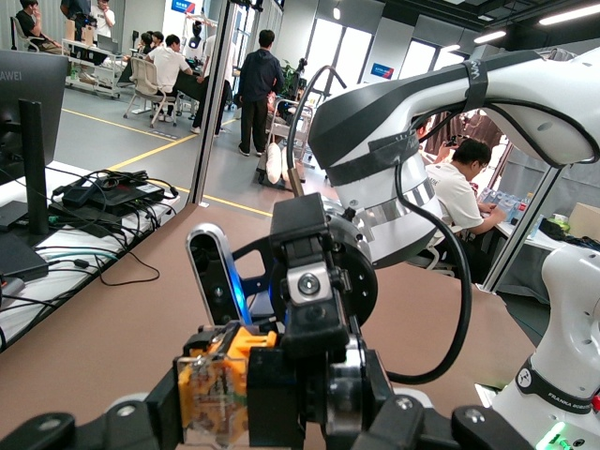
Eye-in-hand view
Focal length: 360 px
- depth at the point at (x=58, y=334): 67.8 cm
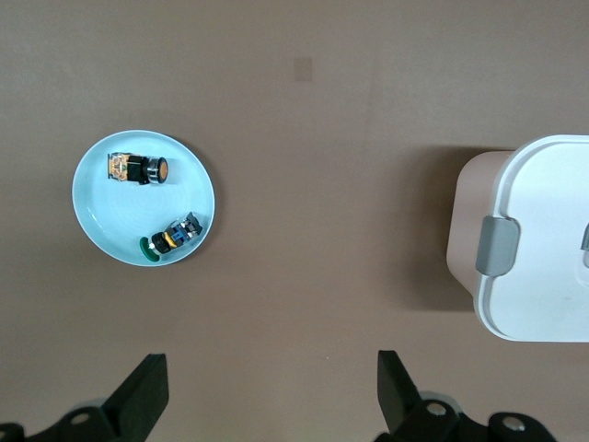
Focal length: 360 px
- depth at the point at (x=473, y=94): 48.9 cm
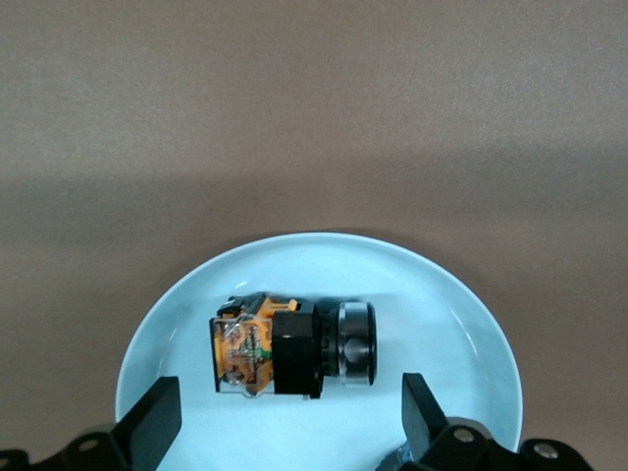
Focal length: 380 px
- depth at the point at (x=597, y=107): 15.9 cm
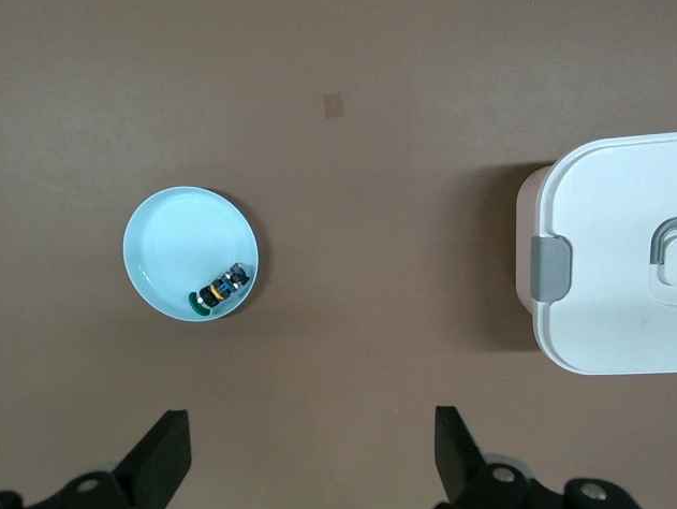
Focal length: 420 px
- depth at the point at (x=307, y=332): 58.8 cm
